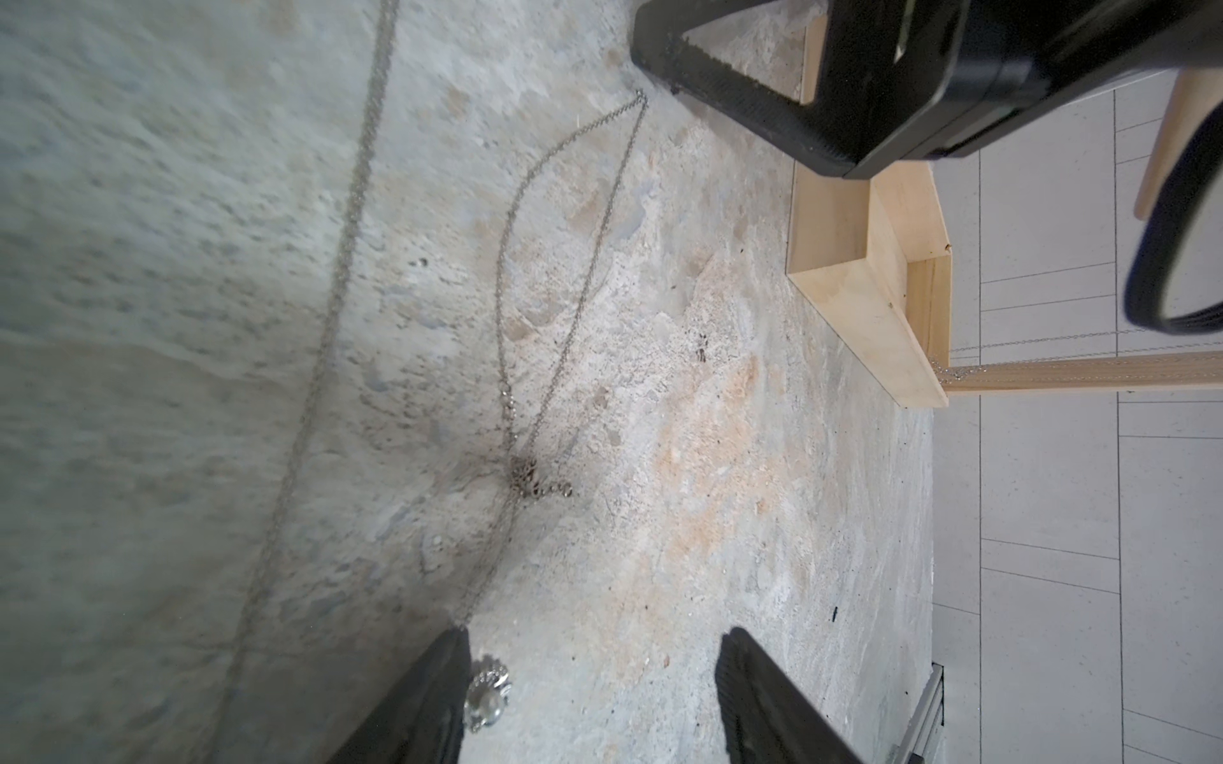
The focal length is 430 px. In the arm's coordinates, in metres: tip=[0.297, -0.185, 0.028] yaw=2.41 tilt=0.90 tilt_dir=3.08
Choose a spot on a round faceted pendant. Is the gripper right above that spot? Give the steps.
Round faceted pendant: pixel (485, 691)
Spot straight below the gripper: (528, 609)
Offset right in the picture ≈ -0.013 m
Offset up in the picture ≈ -0.016 m
Picture right, in the arm's axes = (cos(yaw), sin(yaw)) = (cos(2.41), sin(2.41)) = (-0.744, 0.668)
Picture up, in the arm's axes = (-sin(yaw), cos(yaw)) = (-0.668, -0.744)
Move = offset right × picture right + offset up × picture up = -0.013 × (-0.744, 0.668) + (-0.016) × (-0.668, -0.744) = (0.020, 0.003) m
Goal = tip + move = (0.297, -0.185) + (0.020, 0.003) = (0.317, -0.182) m
Distance to move = √(0.020² + 0.003²) = 0.02022 m
Lined up (within 0.02 m)? 0.02022 ≥ 0.02, so no
